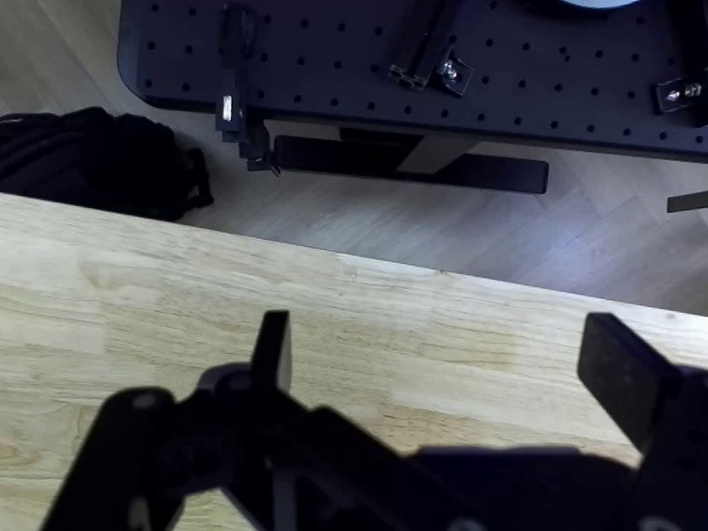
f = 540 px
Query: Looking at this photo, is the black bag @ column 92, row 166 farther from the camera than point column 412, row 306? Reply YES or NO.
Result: YES
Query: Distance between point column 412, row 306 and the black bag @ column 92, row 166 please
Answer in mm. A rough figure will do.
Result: 585 mm
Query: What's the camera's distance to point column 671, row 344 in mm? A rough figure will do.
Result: 541 mm
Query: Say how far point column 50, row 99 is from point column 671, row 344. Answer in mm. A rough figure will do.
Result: 1350 mm
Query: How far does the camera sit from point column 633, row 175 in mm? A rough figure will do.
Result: 1319 mm
